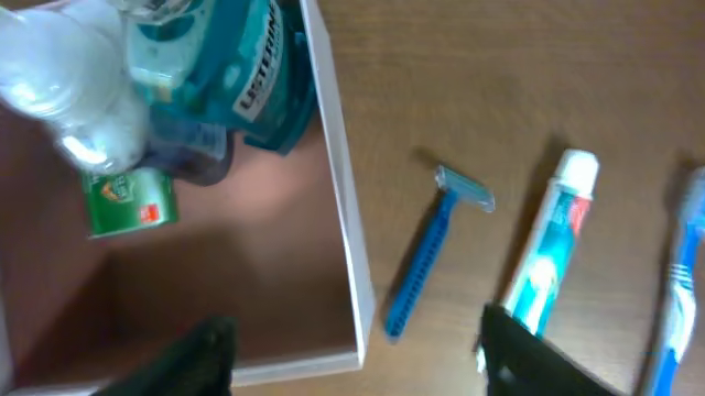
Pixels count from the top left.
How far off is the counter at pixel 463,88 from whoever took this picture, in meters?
The camera is 0.240 m from the counter at pixel 463,88.
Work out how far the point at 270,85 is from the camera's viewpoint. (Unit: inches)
Close to 6.5 in.
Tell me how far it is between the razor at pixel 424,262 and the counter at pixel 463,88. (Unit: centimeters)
They're about 11.9 cm apart.
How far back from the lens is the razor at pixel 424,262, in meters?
About 0.234 m from the camera.
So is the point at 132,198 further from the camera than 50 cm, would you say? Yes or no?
no
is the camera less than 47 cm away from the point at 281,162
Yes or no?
yes
